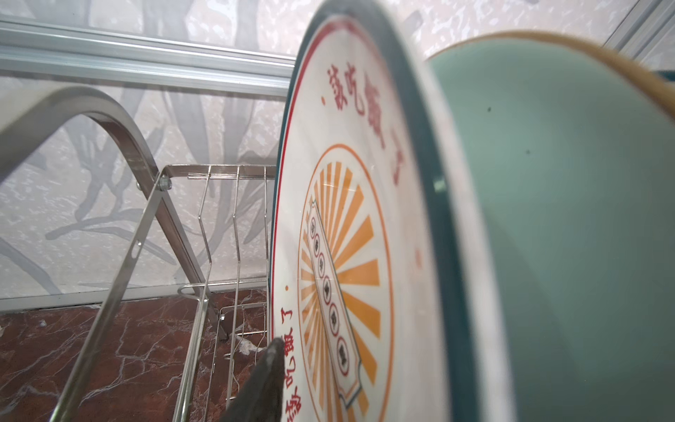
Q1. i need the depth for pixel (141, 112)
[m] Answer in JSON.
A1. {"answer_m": 0.268}

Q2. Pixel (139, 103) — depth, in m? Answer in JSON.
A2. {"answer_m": 0.262}

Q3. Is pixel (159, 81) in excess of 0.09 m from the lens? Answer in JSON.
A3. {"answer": true}

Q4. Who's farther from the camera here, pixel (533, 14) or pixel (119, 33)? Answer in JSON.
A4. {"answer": "pixel (533, 14)"}

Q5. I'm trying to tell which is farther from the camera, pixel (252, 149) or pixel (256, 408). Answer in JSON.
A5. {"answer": "pixel (252, 149)"}

